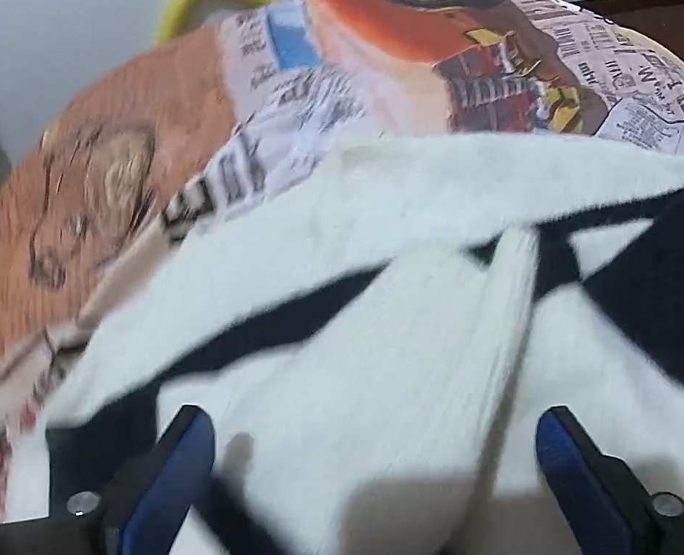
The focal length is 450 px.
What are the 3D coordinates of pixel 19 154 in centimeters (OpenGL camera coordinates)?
(-112.8, 43.1, -122.3)

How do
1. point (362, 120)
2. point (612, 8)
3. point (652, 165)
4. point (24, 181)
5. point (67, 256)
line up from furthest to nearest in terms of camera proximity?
point (612, 8) → point (24, 181) → point (67, 256) → point (362, 120) → point (652, 165)

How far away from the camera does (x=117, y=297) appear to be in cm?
30.2

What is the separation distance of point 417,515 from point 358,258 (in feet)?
0.407

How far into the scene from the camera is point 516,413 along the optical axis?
123mm

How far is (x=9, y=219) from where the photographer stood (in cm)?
49.6

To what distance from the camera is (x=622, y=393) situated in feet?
0.378

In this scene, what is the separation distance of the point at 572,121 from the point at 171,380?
25.4 centimetres

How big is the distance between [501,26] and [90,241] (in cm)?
48.6

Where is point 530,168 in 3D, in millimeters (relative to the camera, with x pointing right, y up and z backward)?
(88, 52, -194)

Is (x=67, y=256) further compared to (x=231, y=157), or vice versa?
(x=67, y=256)

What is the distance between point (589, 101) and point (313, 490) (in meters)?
0.255

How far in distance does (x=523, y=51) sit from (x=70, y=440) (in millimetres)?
444

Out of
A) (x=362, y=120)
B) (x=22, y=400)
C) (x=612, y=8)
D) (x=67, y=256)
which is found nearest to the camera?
(x=362, y=120)

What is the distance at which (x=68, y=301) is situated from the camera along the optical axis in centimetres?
40.1

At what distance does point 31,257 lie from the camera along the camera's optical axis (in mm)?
440

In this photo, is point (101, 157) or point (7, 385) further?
point (101, 157)

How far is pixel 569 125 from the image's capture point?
0.221 metres

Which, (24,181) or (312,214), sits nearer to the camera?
(312,214)

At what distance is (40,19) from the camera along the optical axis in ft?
3.058

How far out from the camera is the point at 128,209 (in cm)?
42.7

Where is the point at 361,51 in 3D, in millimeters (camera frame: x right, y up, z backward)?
(18, 240, -434)

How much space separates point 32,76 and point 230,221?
132.0 centimetres
